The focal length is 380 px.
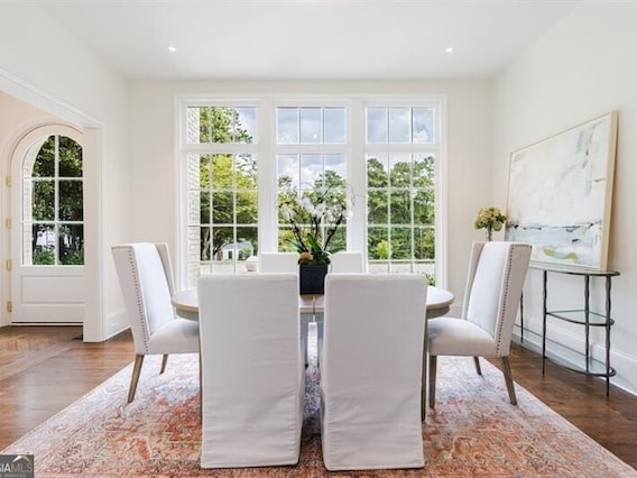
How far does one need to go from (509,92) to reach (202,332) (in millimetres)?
4072

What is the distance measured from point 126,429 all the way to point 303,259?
1.37 metres

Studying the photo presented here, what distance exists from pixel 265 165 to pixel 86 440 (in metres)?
3.24

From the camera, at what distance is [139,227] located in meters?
4.49

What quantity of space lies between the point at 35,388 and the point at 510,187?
4.52 m

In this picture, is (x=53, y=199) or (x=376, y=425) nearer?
(x=376, y=425)

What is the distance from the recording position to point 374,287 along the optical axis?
1.60 m

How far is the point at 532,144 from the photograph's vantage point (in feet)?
12.0

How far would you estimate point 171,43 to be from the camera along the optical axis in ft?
11.9

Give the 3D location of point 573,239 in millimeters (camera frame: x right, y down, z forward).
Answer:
(2008, 4, 2968)

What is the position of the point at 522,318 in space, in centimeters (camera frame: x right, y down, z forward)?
(193, 75, 358)

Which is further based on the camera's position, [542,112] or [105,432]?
[542,112]

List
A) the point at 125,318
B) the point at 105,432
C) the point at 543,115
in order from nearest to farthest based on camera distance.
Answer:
the point at 105,432 < the point at 543,115 < the point at 125,318

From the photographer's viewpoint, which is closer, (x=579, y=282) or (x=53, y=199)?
(x=579, y=282)

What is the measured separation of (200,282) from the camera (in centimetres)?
161

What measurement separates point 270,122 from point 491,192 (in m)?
2.75

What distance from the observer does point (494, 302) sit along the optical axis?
93.4 inches

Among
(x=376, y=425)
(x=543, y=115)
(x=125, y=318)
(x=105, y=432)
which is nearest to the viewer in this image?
(x=376, y=425)

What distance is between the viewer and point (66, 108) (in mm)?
3398

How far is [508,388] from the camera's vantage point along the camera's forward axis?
2.35 meters

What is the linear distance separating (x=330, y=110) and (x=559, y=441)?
12.7 feet

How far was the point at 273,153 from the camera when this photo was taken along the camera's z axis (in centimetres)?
455

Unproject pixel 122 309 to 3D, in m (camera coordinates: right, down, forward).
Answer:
(-2.19, 0.78, 4.28)
